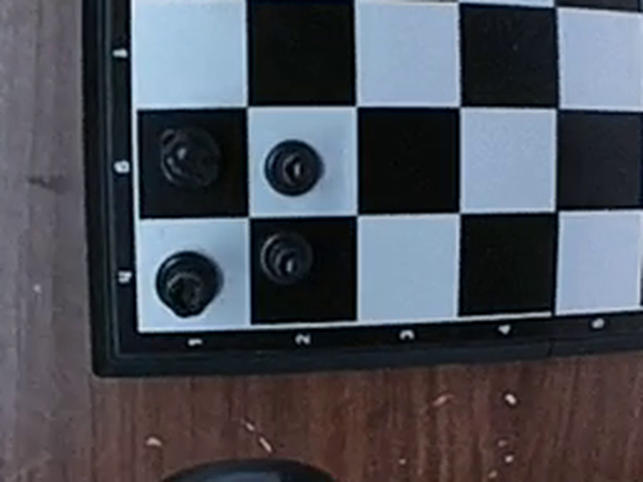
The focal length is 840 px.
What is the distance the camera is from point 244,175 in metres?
0.239

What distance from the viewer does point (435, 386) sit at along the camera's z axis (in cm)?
27.4

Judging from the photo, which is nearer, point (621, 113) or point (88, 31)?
point (88, 31)

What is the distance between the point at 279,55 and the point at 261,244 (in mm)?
54

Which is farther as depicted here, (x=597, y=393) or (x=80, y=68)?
(x=597, y=393)

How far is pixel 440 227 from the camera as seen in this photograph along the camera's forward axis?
25.0 cm

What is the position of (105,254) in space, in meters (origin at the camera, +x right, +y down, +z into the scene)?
(-0.062, 0.004, 0.236)

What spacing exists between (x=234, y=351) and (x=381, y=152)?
0.237ft

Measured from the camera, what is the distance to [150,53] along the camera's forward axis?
0.231 metres

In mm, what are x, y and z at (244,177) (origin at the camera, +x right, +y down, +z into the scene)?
(-22, -18, 239)

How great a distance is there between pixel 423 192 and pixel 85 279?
0.106m

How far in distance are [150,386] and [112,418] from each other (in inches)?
0.64

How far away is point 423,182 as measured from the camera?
0.813ft

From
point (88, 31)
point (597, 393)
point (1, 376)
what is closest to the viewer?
point (88, 31)

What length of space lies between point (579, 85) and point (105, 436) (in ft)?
0.609

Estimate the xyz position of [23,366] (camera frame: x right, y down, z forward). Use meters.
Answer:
(-0.093, 0.040, 0.252)

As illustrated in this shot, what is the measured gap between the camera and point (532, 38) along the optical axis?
0.814ft

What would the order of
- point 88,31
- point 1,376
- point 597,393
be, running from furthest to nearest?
point 597,393, point 1,376, point 88,31

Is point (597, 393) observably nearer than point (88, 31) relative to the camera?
No

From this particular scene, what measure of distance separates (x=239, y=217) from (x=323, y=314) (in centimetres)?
3.8

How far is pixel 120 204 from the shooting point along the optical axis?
0.235 m

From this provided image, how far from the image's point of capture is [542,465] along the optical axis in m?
0.284

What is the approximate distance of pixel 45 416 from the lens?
10.02 inches
